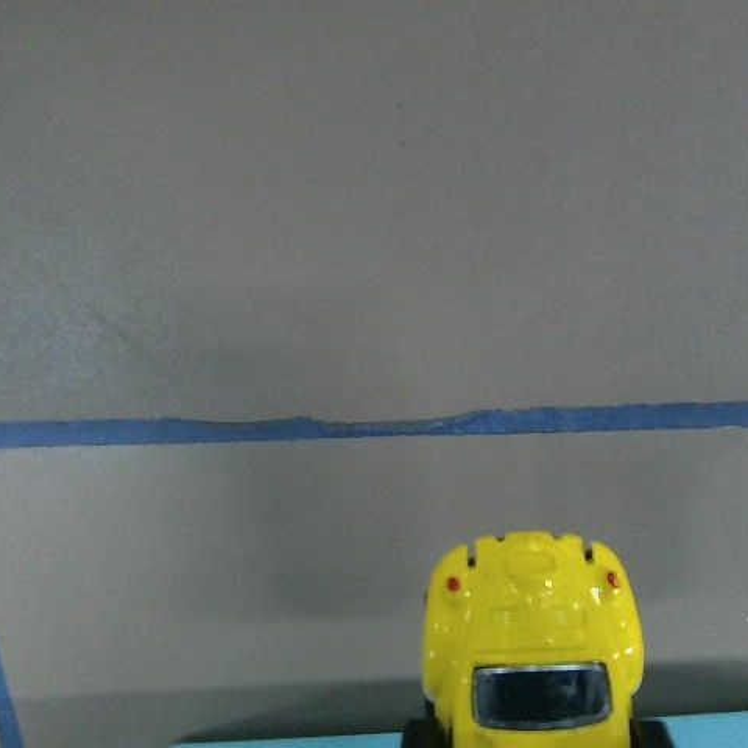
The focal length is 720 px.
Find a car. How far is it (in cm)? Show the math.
Position in the image: (532, 638)
Endpoints: (424, 639), (642, 639)
Apparent span = 642 - 424 = 218 px
Physical span: about 4.5 cm
Distance from the camera = focal length * physical span / apparent span = 720 * 4.5 / 218 = 14.9 cm
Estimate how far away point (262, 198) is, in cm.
24.0
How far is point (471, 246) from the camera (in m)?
0.243
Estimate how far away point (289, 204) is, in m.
0.240
